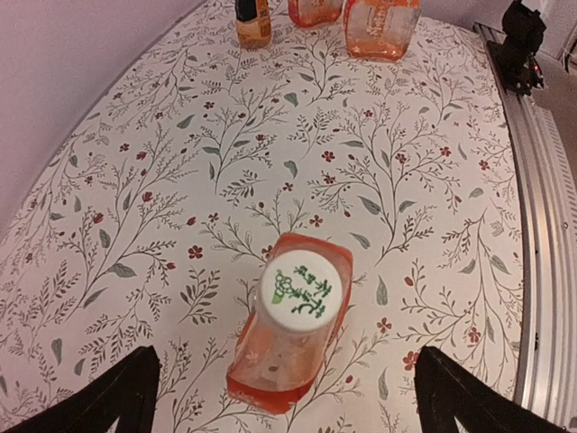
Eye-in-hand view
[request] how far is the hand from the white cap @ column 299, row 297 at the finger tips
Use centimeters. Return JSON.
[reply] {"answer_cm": 2.5}
